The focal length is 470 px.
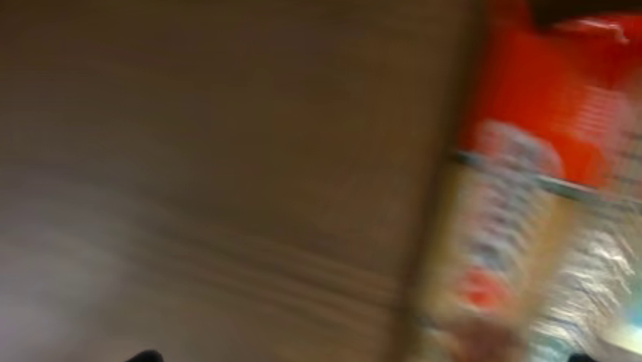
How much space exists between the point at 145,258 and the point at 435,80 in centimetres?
20.2

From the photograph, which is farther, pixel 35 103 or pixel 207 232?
pixel 35 103

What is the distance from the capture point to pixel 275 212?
0.851ft

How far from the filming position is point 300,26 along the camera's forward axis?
0.241 metres

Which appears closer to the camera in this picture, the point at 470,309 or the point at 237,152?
the point at 470,309

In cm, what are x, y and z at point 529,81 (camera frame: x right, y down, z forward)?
(8.3, -4.0, 18.2)

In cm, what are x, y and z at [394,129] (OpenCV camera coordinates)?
(3.6, -2.5, 23.0)

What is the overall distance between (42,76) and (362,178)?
212mm

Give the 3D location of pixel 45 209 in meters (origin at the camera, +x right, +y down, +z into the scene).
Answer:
(-0.178, 0.019, 0.319)

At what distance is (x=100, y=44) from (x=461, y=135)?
0.699 feet

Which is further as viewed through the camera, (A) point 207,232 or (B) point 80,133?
(B) point 80,133

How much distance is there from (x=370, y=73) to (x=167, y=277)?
17.3cm

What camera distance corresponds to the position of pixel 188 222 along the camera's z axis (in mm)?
281

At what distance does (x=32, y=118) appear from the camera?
12.31 inches

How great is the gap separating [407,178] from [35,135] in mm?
240

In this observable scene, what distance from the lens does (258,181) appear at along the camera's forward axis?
0.261 m

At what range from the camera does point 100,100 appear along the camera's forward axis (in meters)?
0.292

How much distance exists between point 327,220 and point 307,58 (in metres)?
0.084

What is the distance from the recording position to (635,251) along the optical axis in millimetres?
169

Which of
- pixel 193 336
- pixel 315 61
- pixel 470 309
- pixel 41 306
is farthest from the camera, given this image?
pixel 41 306

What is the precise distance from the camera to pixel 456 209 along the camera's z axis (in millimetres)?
220

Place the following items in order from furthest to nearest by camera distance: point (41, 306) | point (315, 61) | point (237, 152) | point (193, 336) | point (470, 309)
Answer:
1. point (41, 306)
2. point (193, 336)
3. point (237, 152)
4. point (315, 61)
5. point (470, 309)

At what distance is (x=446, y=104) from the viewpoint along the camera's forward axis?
220 mm
